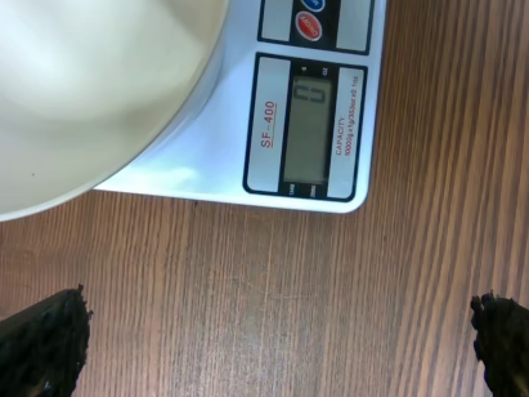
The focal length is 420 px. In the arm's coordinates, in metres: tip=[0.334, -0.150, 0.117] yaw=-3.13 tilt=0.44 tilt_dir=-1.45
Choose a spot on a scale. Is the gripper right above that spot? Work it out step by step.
Scale: pixel (272, 148)
Going straight down, the gripper lands at: (302, 227)
Error right in the image ~ -0.015 m
Error up in the image ~ 0.041 m
Image right, in the arm's axes = (cos(yaw), sin(yaw)) = (cos(-3.13), sin(-3.13)) = (-1.000, -0.012)
Image up, in the arm's axes = (-sin(yaw), cos(yaw)) = (0.012, -1.000)
Move = error right * image right + error up * image up = -0.015 * (-1.000, -0.012) + 0.041 * (0.012, -1.000) = (0.015, -0.041) m
New position = tip + move = (0.334, -0.150) + (0.015, -0.041) = (0.349, -0.191) m
Length of the move = sqrt(0.015**2 + (-0.041)**2) = 0.044 m
Lined up (within 0.02 m)? 0.044 >= 0.02, so no
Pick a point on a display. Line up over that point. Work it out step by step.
Display: pixel (309, 116)
Going straight down, the gripper lands at: (302, 227)
Error right in the image ~ 0.003 m
Error up in the image ~ 0.058 m
Image right, in the arm's axes = (cos(yaw), sin(yaw)) = (cos(-3.13), sin(-3.13)) = (-1.000, -0.012)
Image up, in the arm's axes = (-sin(yaw), cos(yaw)) = (0.012, -1.000)
Move = error right * image right + error up * image up = 0.003 * (-1.000, -0.012) + 0.058 * (0.012, -1.000) = (-0.002, -0.058) m
New position = tip + move = (0.334, -0.150) + (-0.002, -0.058) = (0.332, -0.208) m
Length of the move = sqrt((-0.002)**2 + (-0.058)**2) = 0.058 m
Lined up before the move (within 0.02 m)? 0.058 >= 0.02, so no
